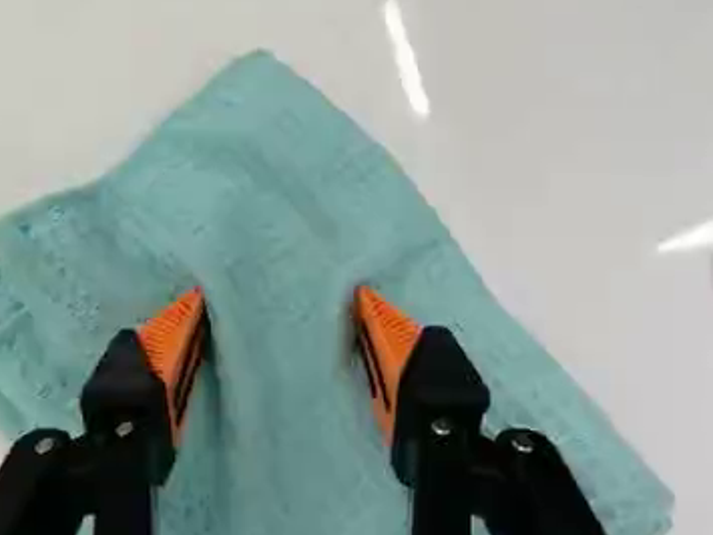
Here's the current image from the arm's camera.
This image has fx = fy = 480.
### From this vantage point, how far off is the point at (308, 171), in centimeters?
21.5

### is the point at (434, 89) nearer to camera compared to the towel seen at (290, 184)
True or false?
false

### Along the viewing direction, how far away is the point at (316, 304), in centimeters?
20.1

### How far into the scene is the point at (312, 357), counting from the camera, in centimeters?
19.6

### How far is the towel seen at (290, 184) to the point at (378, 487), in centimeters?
12.5

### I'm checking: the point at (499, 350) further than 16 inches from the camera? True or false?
false

